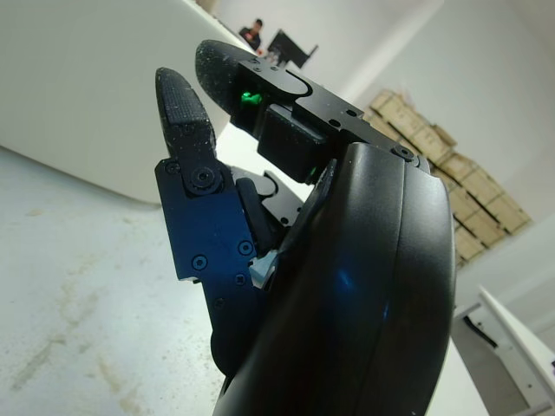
Input: What's the camera's distance to the point at (139, 250)?
Output: 0.23 m
Input: Which is nearest the camera out of the point at (514, 243) and the point at (317, 119)?
Output: The point at (317, 119)
Input: How far are the point at (512, 138) and the point at (139, 250) from each other?
Output: 3.82 m
